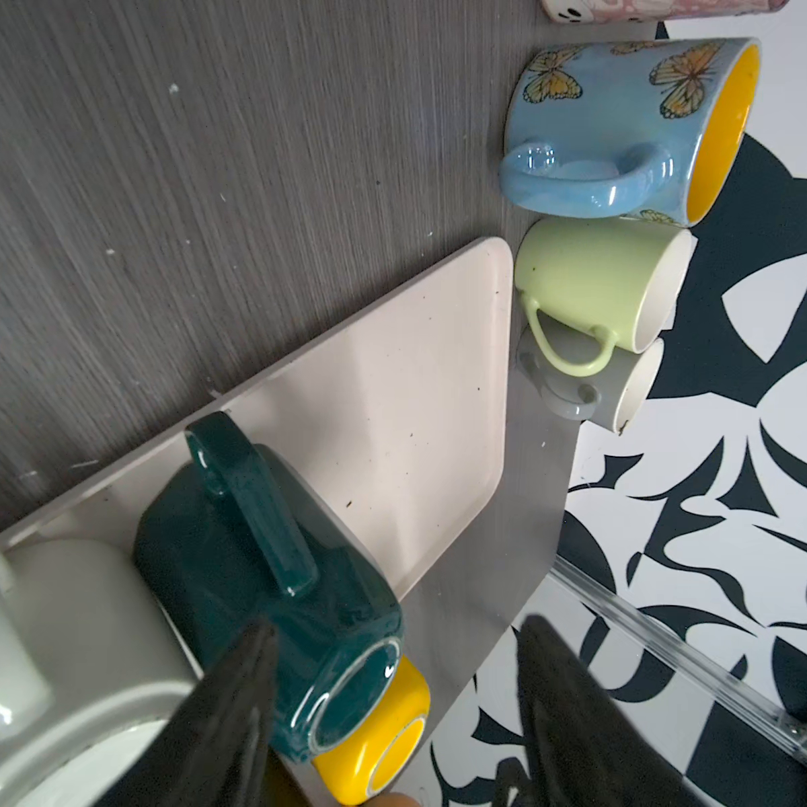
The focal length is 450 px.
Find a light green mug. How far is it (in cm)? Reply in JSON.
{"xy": [598, 270], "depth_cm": 30.9}
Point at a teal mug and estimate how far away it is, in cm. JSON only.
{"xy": [243, 550], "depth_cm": 17.8}
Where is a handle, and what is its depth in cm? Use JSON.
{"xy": [235, 469], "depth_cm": 17.1}
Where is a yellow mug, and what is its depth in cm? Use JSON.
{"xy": [360, 766], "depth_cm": 25.9}
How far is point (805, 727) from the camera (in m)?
0.670
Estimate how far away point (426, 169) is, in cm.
25.7
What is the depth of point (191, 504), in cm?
19.6
